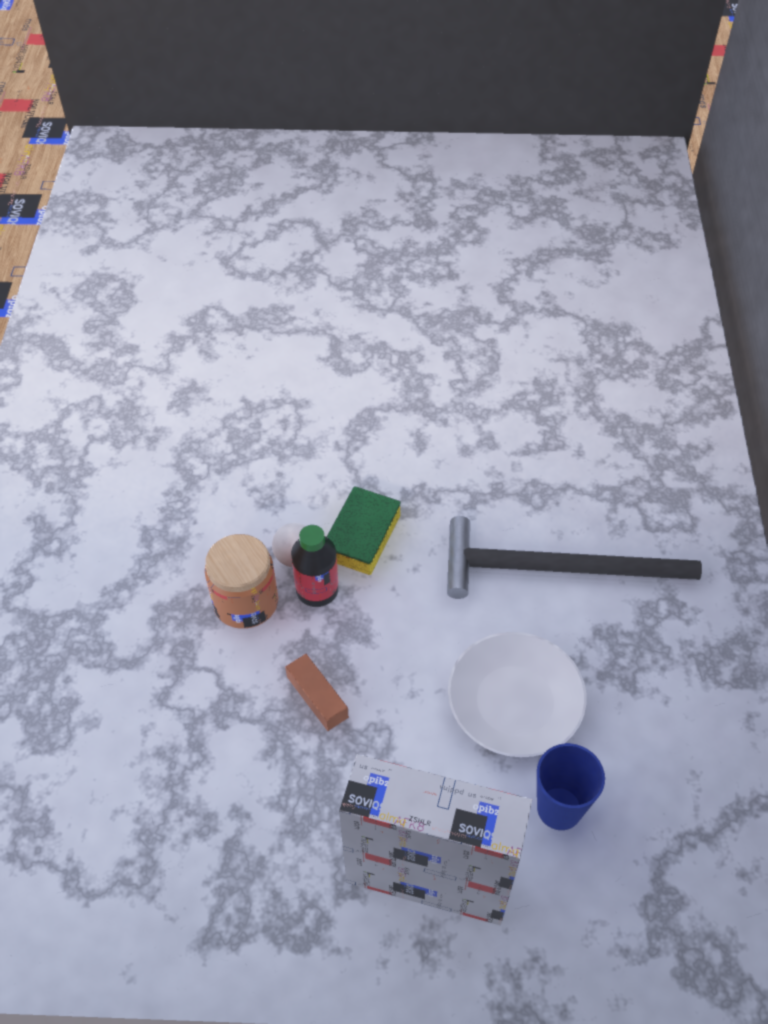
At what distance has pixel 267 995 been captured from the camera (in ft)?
3.659

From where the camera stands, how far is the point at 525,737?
1272 millimetres

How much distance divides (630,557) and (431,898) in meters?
0.501

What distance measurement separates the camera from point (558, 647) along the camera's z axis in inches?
51.94

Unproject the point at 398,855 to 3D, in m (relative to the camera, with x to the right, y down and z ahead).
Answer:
(0.014, 0.332, 1.064)

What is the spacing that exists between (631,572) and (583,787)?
1.002 feet

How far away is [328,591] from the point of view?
4.470ft

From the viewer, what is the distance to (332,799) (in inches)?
48.65

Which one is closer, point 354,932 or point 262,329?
point 354,932

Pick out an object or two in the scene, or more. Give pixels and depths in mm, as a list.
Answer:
- box (432, 838): 1001 mm
- hammer (551, 562): 1393 mm

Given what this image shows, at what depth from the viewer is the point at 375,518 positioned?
1.422 m

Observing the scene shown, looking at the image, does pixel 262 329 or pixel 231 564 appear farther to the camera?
pixel 262 329

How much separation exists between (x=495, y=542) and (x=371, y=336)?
410 mm

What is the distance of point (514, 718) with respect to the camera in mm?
1288

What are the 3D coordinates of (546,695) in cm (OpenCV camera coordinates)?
(19.2, 21.7, 130.5)

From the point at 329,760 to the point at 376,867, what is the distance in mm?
177

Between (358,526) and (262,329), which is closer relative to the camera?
(358,526)

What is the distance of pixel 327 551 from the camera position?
1316mm
